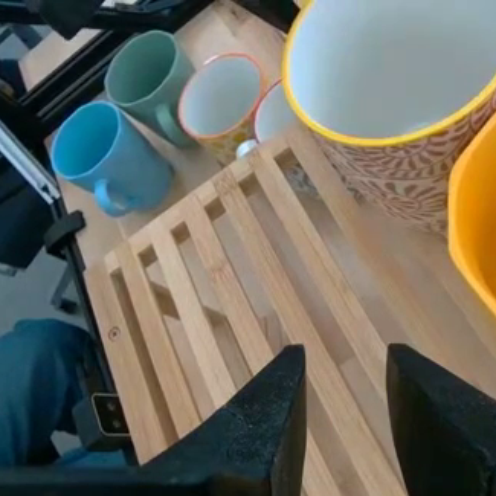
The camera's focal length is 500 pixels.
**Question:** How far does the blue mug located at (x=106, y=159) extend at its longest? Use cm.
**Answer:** ~12 cm.

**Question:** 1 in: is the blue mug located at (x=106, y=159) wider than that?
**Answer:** Yes.

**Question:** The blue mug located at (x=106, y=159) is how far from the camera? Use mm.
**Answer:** ~462 mm.

